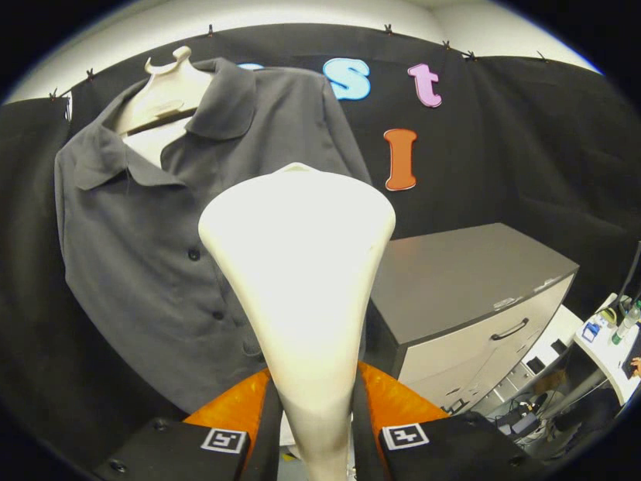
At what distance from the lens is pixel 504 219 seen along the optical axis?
1112 millimetres

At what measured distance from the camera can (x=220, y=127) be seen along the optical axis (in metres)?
0.235

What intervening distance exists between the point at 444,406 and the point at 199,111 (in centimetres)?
99.9

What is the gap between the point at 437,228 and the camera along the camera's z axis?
1.233 metres

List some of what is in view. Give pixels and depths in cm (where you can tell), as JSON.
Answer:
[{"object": "cluttered white cart", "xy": [614, 346]}, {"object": "pale hanger", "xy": [166, 91]}, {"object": "dark grey button-front shirt", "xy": [154, 255], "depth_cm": 25.7}, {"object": "grey drawer cabinet", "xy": [471, 300], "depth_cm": 36.8}, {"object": "white garment steamer", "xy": [301, 284]}]

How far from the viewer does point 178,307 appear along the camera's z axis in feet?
0.933

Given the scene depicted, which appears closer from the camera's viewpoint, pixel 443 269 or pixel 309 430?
pixel 309 430

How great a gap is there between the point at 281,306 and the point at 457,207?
1.373 meters

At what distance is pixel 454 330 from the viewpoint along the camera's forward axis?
0.316 metres

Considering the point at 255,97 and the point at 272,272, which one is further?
the point at 255,97

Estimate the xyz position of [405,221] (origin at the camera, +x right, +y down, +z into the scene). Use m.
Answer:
(0.413, -0.113, 1.168)

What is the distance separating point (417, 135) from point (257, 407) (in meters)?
1.232

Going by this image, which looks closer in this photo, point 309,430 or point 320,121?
point 309,430

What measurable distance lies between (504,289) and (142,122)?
0.659 meters

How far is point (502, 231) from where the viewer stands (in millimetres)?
605

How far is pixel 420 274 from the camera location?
47.1 cm

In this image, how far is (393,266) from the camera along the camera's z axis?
20.14 inches

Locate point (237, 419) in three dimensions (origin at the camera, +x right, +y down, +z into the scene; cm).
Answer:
(-3.4, 8.2, 7.1)
